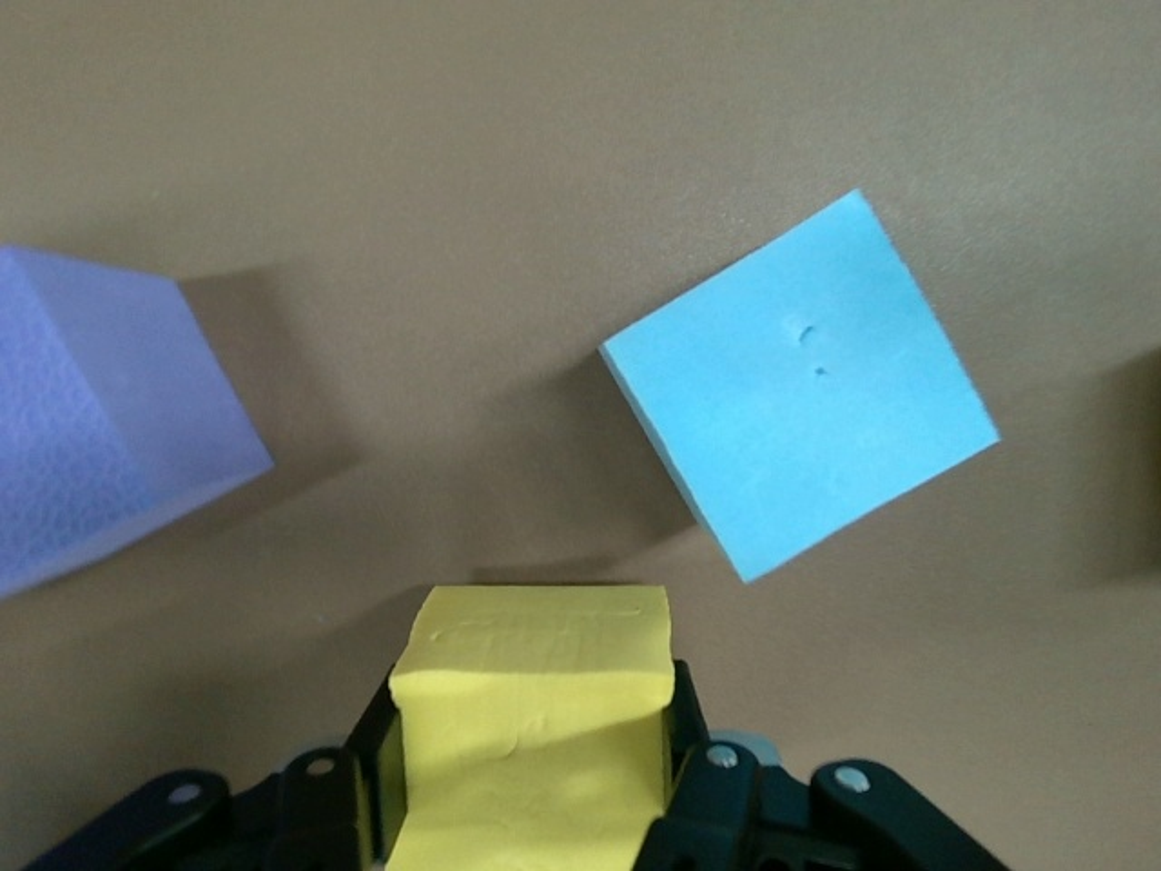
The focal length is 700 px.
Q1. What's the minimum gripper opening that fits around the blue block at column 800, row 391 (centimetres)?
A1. 6.1 cm

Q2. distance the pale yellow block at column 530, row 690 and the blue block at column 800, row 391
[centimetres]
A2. 7.9 cm

